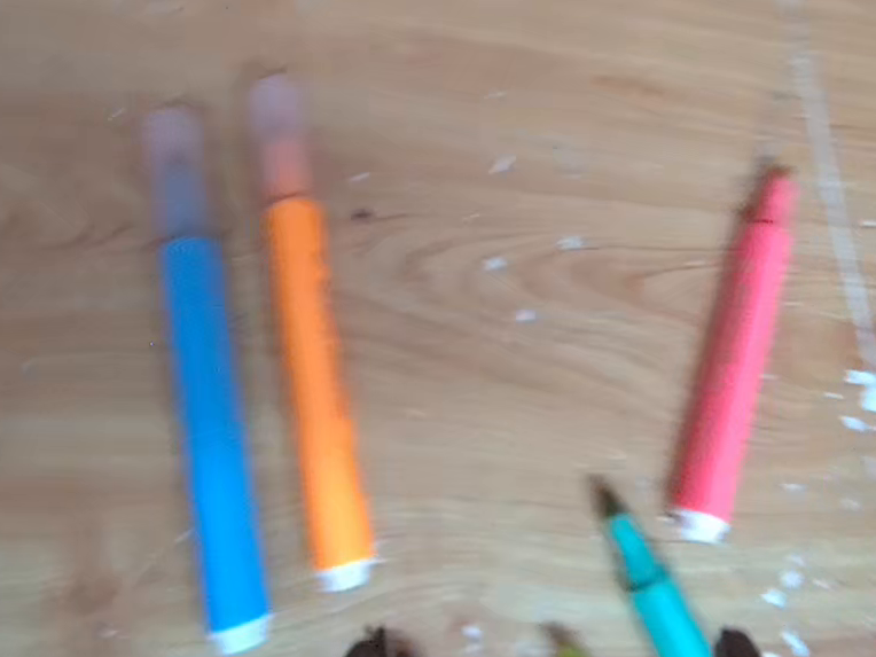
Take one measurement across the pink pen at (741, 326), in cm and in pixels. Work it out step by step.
True span: about 12.1 cm
Endpoints: (693, 539), (777, 168)
Span in the image = sqrt((777 - 693)^2 + (539 - 168)^2) = 380 px
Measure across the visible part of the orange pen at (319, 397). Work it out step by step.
True span: about 13.9 cm
Endpoints: (269, 75), (349, 587)
Span in the image = sqrt((349 - 269)^2 + (587 - 75)^2) = 518 px
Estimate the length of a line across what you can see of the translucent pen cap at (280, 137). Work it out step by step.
True span: about 3.8 cm
Endpoints: (269, 74), (290, 195)
Span in the image = sqrt((290 - 269)^2 + (195 - 74)^2) = 123 px
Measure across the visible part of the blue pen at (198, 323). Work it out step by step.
True span: about 14.2 cm
Endpoints: (169, 106), (243, 650)
Span in the image = sqrt((243 - 169)^2 + (650 - 106)^2) = 549 px
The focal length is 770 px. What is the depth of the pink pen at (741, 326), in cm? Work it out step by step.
Depth = focal length * true span / span in the image = 770 * 12.1 / 380 = 24.5 cm
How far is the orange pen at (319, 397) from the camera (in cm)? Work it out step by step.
Depth = focal length * true span / span in the image = 770 * 13.9 / 518 = 20.7 cm
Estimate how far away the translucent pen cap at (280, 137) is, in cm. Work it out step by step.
Depth = focal length * true span / span in the image = 770 * 3.8 / 123 = 23.8 cm
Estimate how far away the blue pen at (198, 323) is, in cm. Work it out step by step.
Depth = focal length * true span / span in the image = 770 * 14.2 / 549 = 19.9 cm
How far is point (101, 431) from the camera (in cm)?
20.3
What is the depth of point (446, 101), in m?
0.256
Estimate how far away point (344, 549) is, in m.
0.200
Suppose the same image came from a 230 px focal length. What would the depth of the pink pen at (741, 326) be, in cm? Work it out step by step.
Depth = focal length * true span / span in the image = 230 * 12.1 / 380 = 7.3 cm
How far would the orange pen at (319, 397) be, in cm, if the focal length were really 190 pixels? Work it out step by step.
Depth = focal length * true span / span in the image = 190 * 13.9 / 518 = 5.1 cm
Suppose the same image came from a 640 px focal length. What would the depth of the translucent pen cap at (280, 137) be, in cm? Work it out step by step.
Depth = focal length * true span / span in the image = 640 * 3.8 / 123 = 19.8 cm
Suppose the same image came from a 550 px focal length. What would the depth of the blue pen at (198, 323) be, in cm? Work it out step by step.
Depth = focal length * true span / span in the image = 550 * 14.2 / 549 = 14.2 cm
